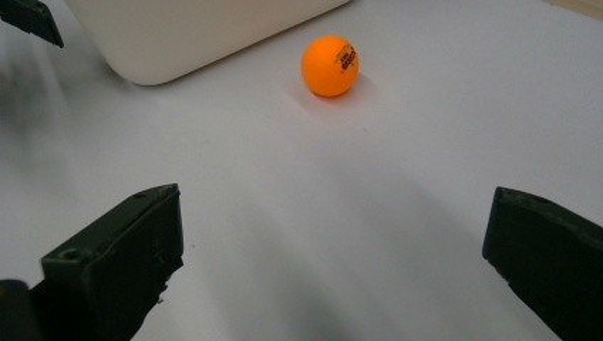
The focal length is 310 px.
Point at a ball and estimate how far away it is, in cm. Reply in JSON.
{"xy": [329, 58], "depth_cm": 19.9}
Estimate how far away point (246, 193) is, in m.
0.182
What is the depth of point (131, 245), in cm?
5.7
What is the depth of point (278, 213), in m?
0.173
